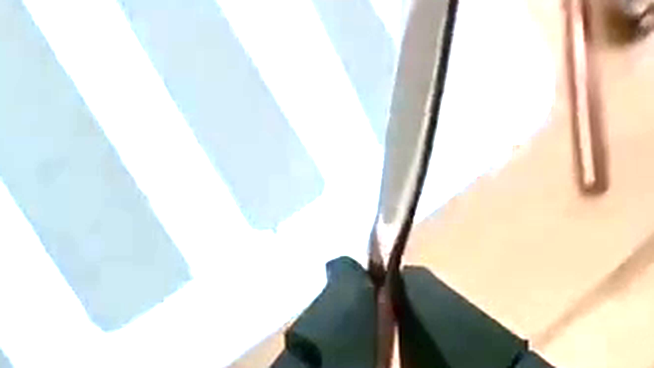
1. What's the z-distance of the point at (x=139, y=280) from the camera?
Around 0.202 m.
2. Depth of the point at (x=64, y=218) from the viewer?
The point at (x=64, y=218) sits about 0.196 m away.
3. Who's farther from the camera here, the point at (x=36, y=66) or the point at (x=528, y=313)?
The point at (x=528, y=313), it's more distant.
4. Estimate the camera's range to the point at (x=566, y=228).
Maybe 0.300 m.
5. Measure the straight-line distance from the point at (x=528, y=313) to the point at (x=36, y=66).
~0.219 m
